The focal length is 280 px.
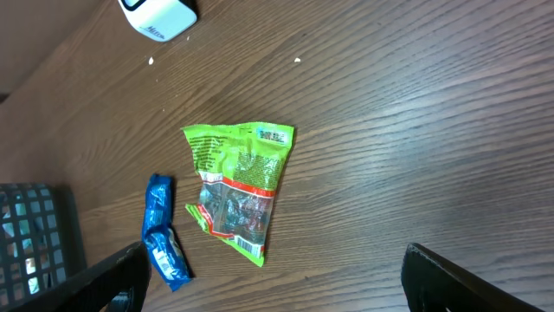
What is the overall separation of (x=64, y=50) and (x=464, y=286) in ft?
2.625

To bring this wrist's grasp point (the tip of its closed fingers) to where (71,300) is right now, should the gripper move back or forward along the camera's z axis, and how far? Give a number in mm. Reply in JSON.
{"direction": "back", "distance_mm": 34}

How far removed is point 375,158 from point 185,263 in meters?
0.344

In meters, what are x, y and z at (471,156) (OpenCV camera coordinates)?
(0.184, 0.002, 0.260)

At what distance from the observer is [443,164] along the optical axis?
0.271 m

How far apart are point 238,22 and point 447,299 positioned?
0.393 metres

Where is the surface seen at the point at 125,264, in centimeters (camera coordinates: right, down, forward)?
(-4.3, 3.2, 8.1)

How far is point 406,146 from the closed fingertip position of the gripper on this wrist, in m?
0.240

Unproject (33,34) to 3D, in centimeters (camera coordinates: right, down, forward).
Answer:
(-51.2, -25.6, 59.1)

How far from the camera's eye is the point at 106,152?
1.821ft

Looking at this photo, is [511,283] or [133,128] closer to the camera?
[511,283]

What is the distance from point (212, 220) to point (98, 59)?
0.426 metres

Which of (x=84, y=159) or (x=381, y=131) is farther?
(x=84, y=159)

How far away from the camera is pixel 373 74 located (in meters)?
0.300

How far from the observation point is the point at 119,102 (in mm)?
525

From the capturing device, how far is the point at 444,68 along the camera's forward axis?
268 mm

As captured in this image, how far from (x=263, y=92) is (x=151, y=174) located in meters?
0.263

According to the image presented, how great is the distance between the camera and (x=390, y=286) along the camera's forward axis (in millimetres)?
301

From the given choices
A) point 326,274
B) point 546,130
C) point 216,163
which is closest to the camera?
point 546,130

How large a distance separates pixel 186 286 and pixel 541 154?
1.586 ft

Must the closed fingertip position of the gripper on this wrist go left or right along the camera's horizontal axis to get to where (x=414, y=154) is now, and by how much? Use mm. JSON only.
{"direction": "right", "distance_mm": 142}

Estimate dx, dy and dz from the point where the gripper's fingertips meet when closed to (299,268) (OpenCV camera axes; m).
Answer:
(0.032, 0.109, 0.260)

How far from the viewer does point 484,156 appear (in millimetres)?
255

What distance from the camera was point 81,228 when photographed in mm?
615

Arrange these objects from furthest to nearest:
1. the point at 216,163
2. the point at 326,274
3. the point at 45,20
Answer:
the point at 45,20, the point at 216,163, the point at 326,274

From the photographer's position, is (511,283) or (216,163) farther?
(216,163)

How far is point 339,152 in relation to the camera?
0.322 metres
